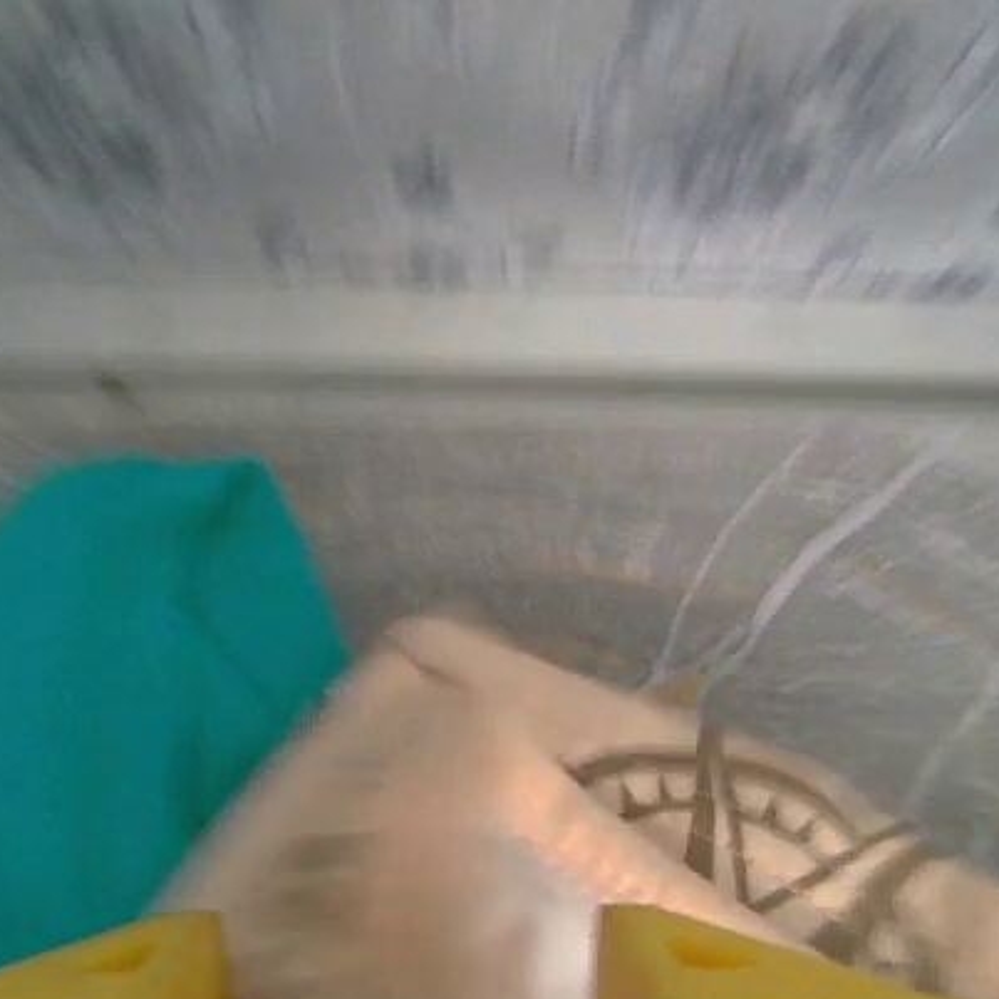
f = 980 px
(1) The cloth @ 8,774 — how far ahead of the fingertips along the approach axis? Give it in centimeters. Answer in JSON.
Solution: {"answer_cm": 3.3}
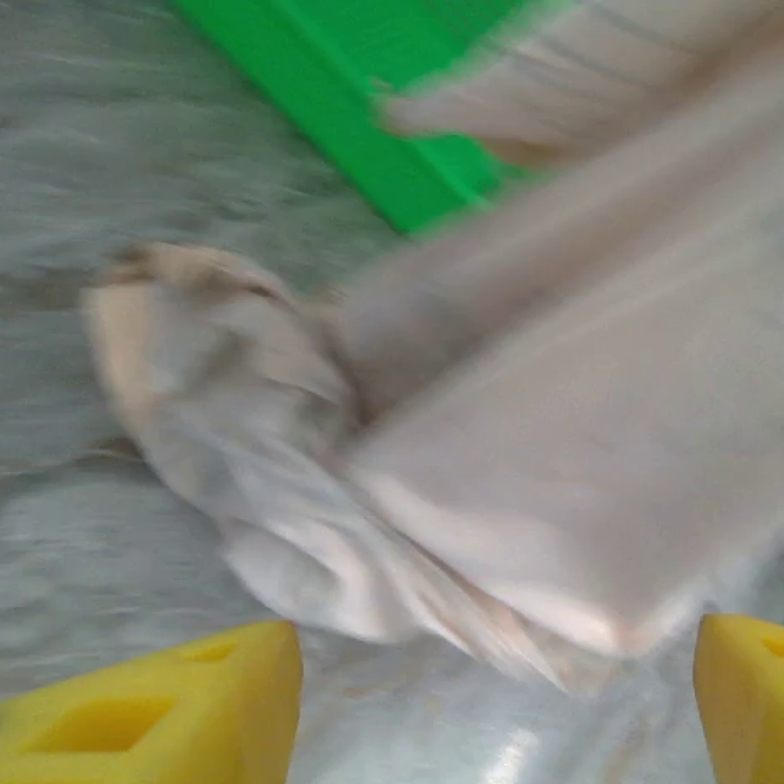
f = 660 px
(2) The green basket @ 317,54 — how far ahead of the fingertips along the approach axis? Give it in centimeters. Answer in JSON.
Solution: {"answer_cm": 36.2}
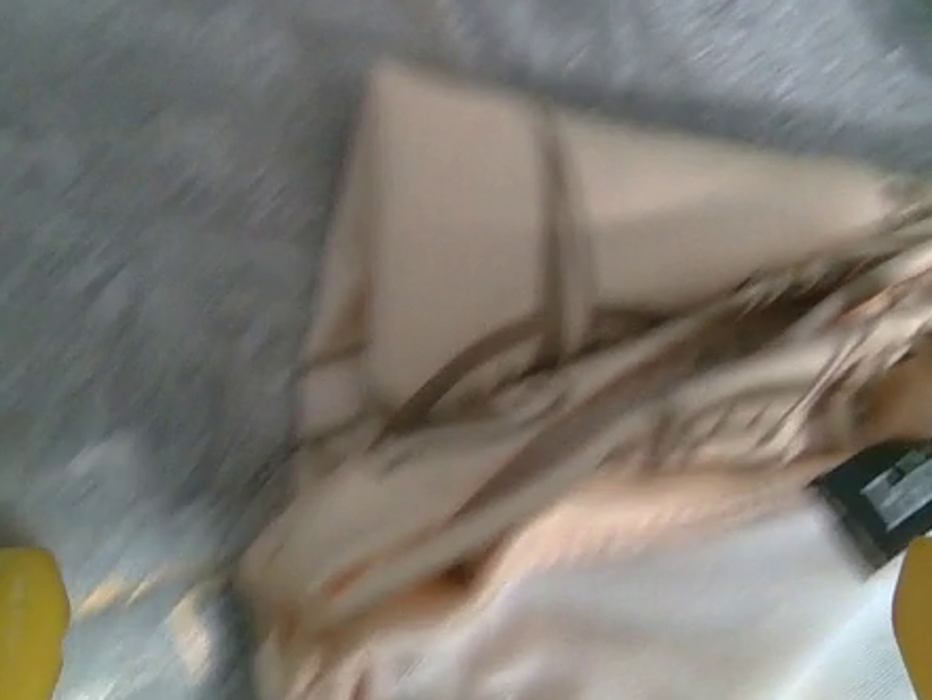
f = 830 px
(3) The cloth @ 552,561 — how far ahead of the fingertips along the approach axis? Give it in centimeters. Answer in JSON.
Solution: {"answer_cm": 1.5}
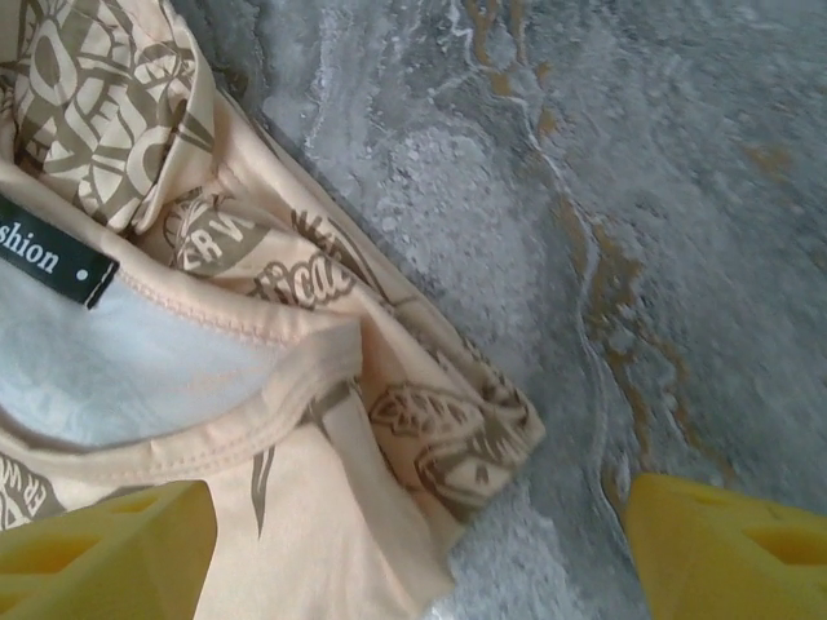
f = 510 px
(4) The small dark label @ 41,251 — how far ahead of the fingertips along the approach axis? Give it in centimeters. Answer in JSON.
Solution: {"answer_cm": 6.5}
